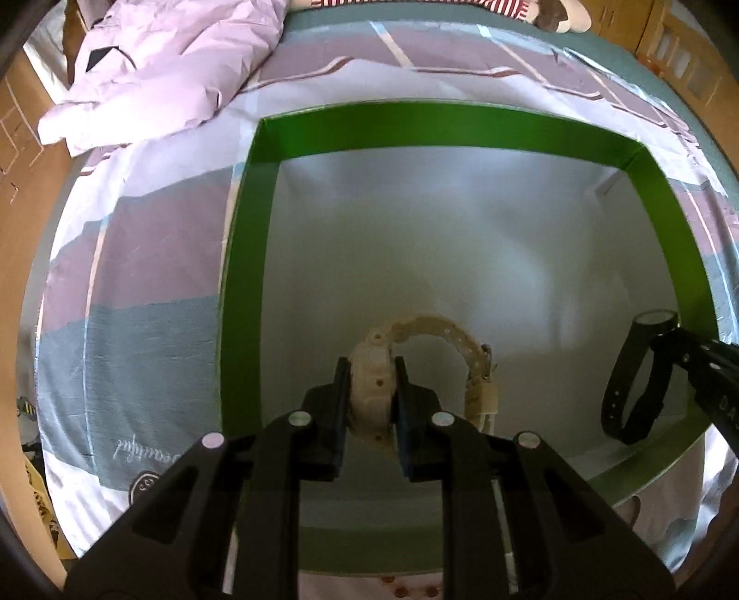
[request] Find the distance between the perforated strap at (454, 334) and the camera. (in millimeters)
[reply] Depth: 121 mm.
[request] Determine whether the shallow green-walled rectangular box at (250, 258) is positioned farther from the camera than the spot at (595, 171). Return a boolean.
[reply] False
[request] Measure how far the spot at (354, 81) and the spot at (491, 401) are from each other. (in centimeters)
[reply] 31.0 cm
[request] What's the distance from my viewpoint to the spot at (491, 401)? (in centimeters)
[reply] It's 10.1 cm away.
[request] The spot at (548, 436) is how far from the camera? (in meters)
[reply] Depth: 0.128 m.
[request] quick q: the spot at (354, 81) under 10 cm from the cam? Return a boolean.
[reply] False
